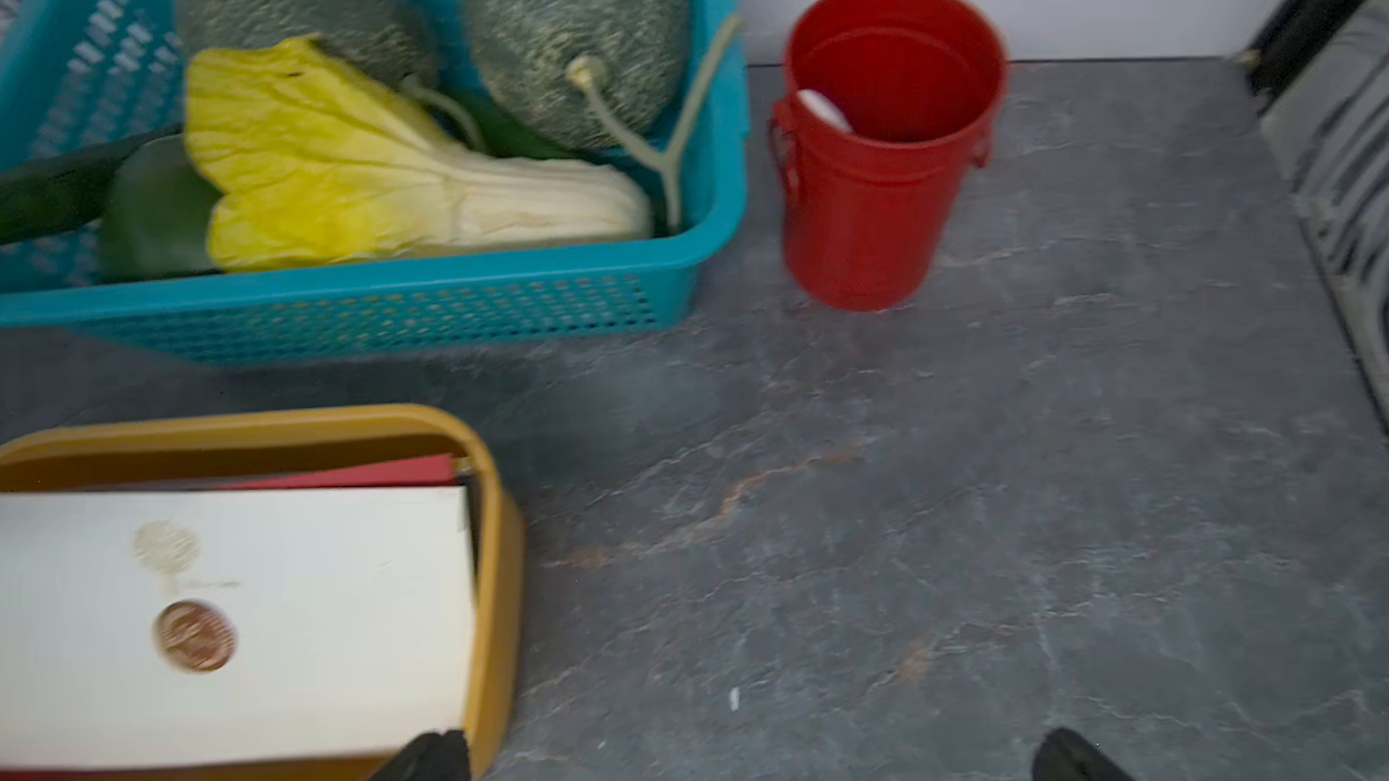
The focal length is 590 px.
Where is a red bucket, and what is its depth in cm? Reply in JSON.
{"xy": [897, 50], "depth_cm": 29.5}
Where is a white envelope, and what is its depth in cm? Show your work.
Location: (334, 574)
Opposite edges: (196, 492), (199, 764)
Size in the image = √((199 − 196)² + (764 − 492)²) = 272 px
Real size ≈ 11.4 cm
Distance = focal length × real size ÷ size in the image = 590 × 11.4 ÷ 272 = 24.7 cm
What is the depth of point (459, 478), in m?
0.25
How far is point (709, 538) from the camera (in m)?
0.30
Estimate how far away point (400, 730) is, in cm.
25.2
